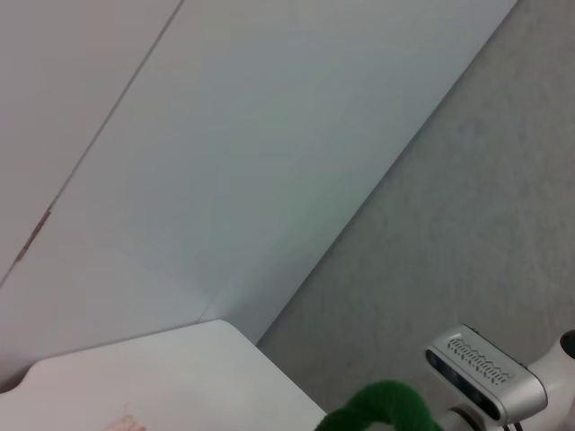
[request] Roughly how far is the spot at [362, 294] from the spot at [17, 233] in the actual scene? Tell me briefly.
[reply] The distance is about 80.7 cm.
[request] Let me know the depth of the spot at [362, 294]. Tell me briefly.
[reply] I'd say 109.1 cm.
[request] does the camera sit more than 200 cm from the spot at [395, 234]
[reply] no
[request] Tell me which of the spot at [473, 198] and the spot at [17, 233] sits nearer to the lens. Tell me briefly.
[reply] The spot at [17, 233] is closer.
[request] What distance is there between the spot at [508, 208] and the spot at [73, 316]? Tell me briefly.
[reply] Best guess: 79.0 cm.
[request] How far from the spot at [395, 234] is the spot at [570, 58]? Tell me briefly.
[reply] 43.3 cm or so.
[request] distance camera the spot at [73, 316]
Tell me briefly.
[reply] Its depth is about 49.1 cm.
